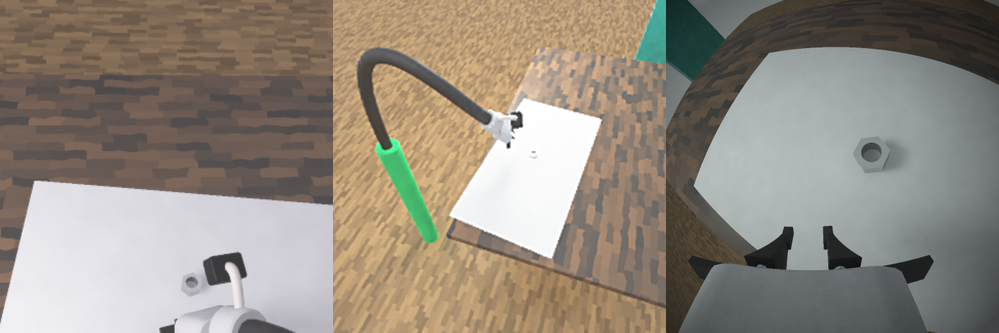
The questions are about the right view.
the nut at pixel (869, 146) camera range = 6.7 inches
foreground pick, pixel (753, 212) vs pixel (750, 42) = pixel (753, 212)
straight-line distance the nut at pixel (869, 146) to pixel (716, 242) = 61.6 inches
pixel (716, 242) observed depth = 43.5 inches
pixel (889, 171) depth = 6.5 inches
